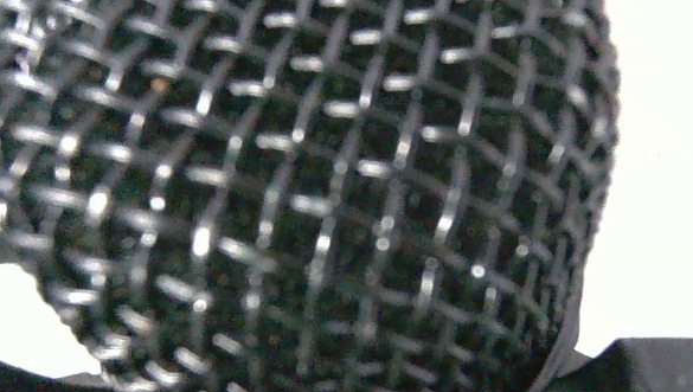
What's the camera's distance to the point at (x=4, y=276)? 0.353 m.
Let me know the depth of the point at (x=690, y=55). 0.219 m.
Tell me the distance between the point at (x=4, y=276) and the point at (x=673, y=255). 0.394 m.
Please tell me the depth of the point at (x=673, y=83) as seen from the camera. 0.221 m.
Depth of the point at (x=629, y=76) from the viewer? 0.228 m.
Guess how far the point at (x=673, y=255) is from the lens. 0.218 m.
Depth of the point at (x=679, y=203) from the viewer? 0.218 m.
